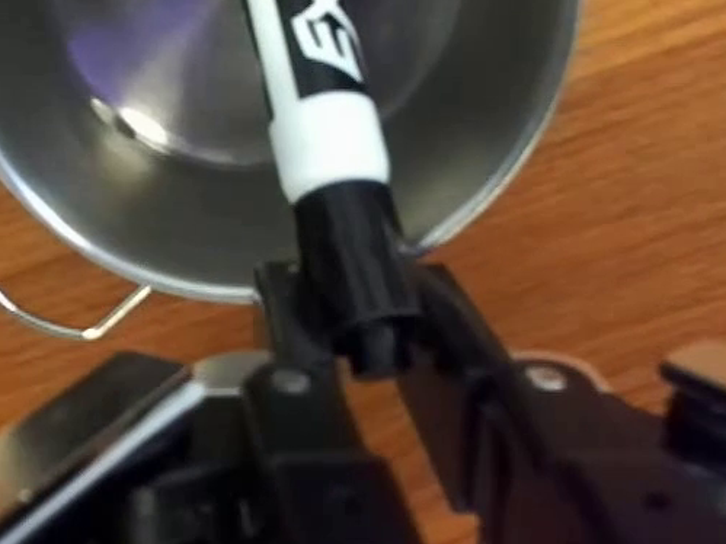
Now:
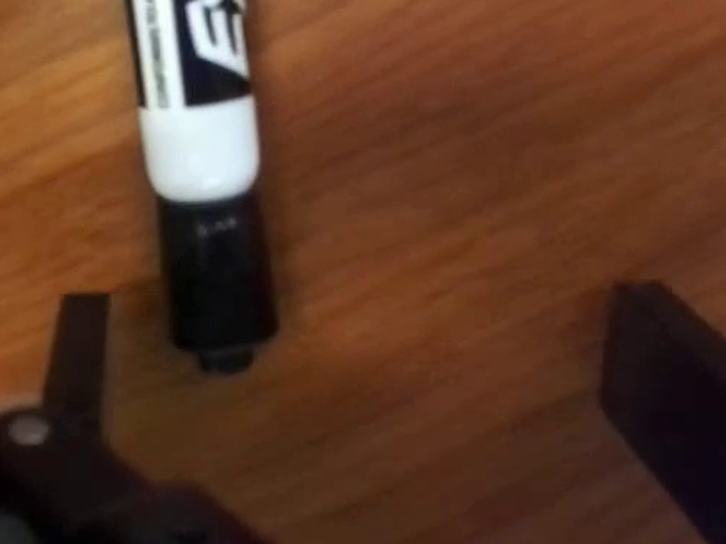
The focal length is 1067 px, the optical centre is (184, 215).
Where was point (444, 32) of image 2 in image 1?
out of view
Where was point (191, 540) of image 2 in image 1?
on the gripper
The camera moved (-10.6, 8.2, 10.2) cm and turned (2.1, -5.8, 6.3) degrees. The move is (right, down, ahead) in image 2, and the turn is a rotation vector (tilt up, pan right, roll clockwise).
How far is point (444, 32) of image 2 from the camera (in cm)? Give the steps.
Match in image 1: out of view, so can't triangulate
Estimated depth ≈ 16.3 cm
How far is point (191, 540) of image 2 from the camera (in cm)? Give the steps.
Match in image 1: it moves with the camera, so can't triangulate
Estimated depth ≈ 9.2 cm
